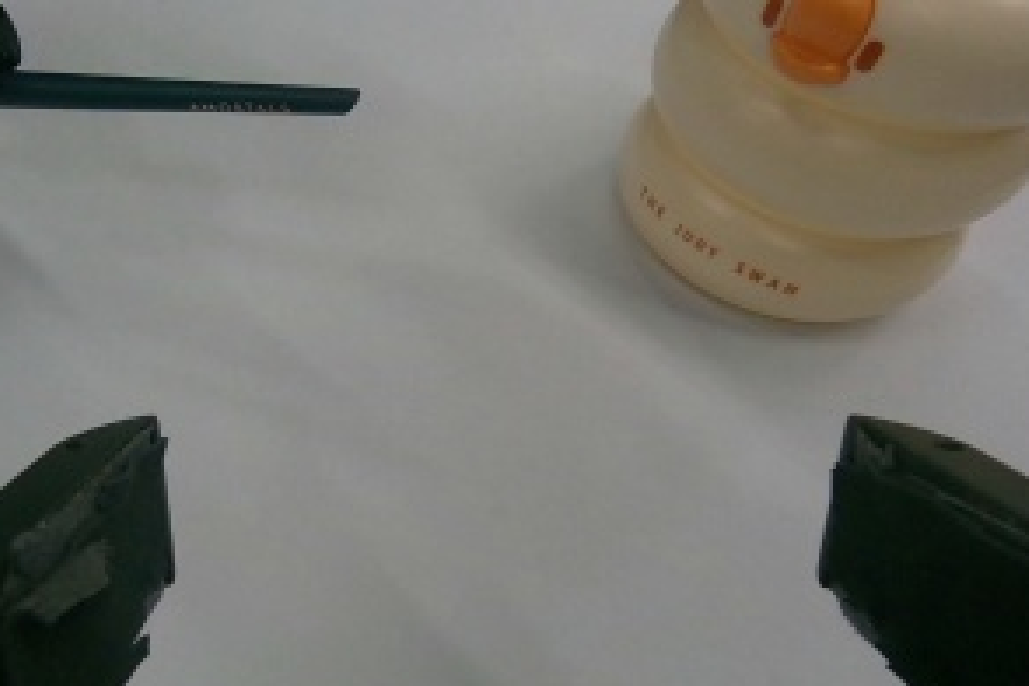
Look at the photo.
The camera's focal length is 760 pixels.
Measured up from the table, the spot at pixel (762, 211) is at 0.037 m.
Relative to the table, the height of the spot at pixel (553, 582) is 0.000 m.
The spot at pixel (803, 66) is 0.078 m above the table.
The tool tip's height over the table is 0.069 m.
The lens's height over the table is 0.166 m.
